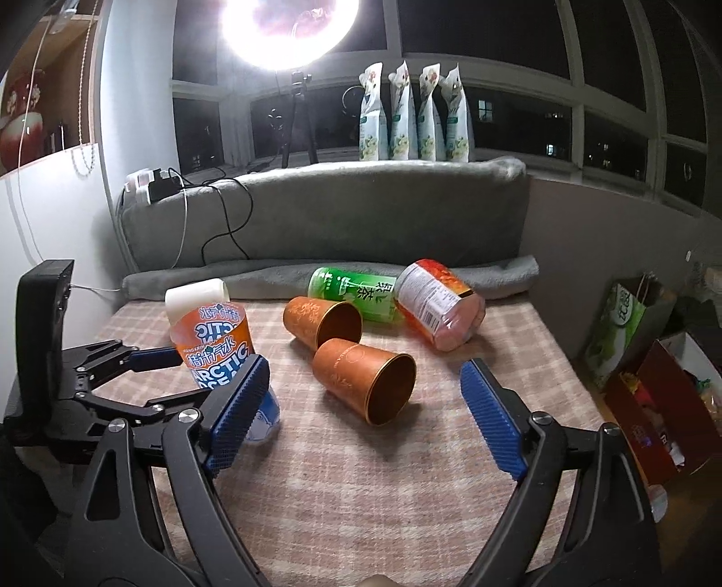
Guess how far point 186,479 is from the lens. Answer in cm. Just the number.
Answer: 4.5
Tell me the distance from the viewpoint to point 310,174. Answer in cm. Just the number.
Answer: 41.1
Distance of point 331,107 from the lens (cm)? Just the number.
Answer: 103.2
From the viewpoint of this shot, is point 256,149 under 70 cm away? Write 1 for yes and 0 for no.
Answer: 0
Is distance camera to point 544,215 smaller than 28 cm? Write 1 for yes and 0 for no.
Answer: 0
Checking: how far is point 326,184 from my camera right now (cm)? Just the number.
Answer: 41.3
What's the depth of point 293,375 in this frame (cm)? Just the number.
Answer: 31.1
